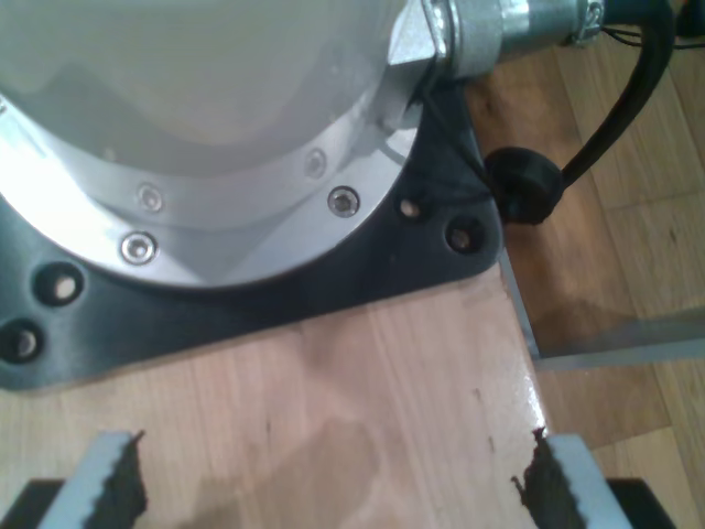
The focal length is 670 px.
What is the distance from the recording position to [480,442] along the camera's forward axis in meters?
0.199

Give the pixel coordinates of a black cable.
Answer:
[616,109]

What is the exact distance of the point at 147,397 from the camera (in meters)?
0.186

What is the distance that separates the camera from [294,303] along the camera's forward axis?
194mm

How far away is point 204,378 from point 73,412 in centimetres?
3.5

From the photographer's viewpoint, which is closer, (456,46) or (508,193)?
(456,46)

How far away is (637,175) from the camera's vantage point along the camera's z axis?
1197 millimetres

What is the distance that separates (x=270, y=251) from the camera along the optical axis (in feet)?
0.601

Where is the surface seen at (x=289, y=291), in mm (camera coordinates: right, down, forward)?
(-19, 6, 195)

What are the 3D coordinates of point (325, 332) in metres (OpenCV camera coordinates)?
(-0.008, 0.018, 0.198)

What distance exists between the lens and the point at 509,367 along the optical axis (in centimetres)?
20.4

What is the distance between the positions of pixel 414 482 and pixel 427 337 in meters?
0.042

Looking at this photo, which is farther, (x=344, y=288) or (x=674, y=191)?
(x=674, y=191)

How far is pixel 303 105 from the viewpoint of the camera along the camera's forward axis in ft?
0.431

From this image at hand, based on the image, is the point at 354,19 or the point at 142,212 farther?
the point at 142,212

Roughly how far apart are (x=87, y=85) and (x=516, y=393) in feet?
0.483

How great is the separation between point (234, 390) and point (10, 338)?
6.1cm

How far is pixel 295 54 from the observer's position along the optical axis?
0.367 feet
